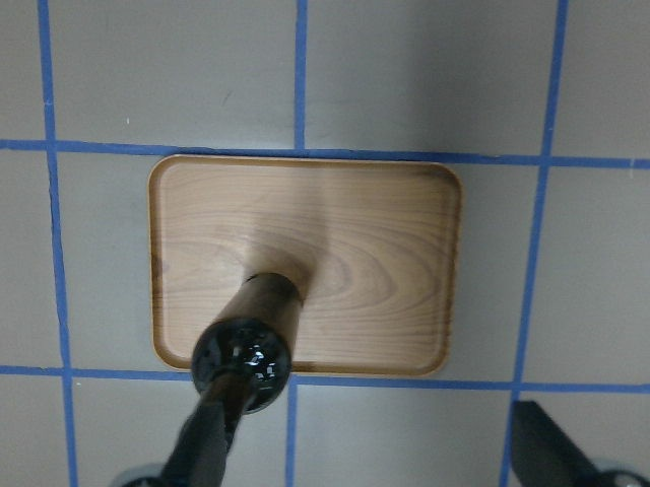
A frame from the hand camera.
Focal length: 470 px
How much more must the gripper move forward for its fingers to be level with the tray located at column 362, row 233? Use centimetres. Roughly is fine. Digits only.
32

